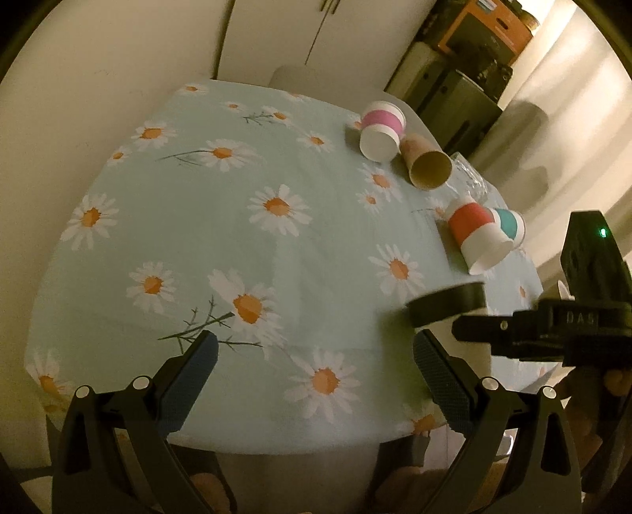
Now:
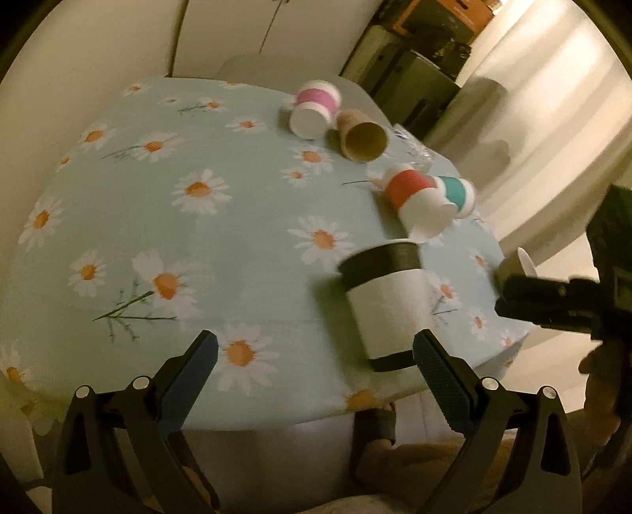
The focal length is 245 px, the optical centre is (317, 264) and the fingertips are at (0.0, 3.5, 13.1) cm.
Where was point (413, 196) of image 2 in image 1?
[476, 231]
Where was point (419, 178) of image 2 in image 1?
[481, 212]
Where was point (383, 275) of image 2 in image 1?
[457, 313]
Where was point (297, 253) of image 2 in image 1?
[377, 282]
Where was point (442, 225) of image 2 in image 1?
[499, 260]
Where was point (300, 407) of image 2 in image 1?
[375, 432]
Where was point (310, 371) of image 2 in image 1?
[385, 399]
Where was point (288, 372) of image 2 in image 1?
[367, 399]
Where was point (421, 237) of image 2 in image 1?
[479, 270]
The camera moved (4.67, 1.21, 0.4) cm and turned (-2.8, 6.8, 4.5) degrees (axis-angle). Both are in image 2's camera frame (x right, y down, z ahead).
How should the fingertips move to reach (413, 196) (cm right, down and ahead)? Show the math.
In image 1: (476, 231)
Lens distortion: too large to triangulate
Estimated depth ≈ 26.3 cm
Right of the camera ≈ 11.2 cm
Down from the camera ≈ -8.0 cm
Offset = (right, down, depth) - fingertips = (11.2, -8.0, 26.3) - (0.0, 3.5, 13.1) = (11.2, -11.5, 13.2) cm
Between the fingers? no
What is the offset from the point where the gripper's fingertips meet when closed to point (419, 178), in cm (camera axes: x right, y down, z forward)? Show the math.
In image 1: (481, 212)
Lens distortion: too large to triangulate
Estimated depth ≈ 27.4 cm
Right of the camera ≈ 12.7 cm
Down from the camera ≈ -10.7 cm
Offset = (right, down, depth) - fingertips = (12.7, -10.7, 27.4) - (0.0, 3.5, 13.1) = (12.7, -14.2, 14.3) cm
Between the fingers? no
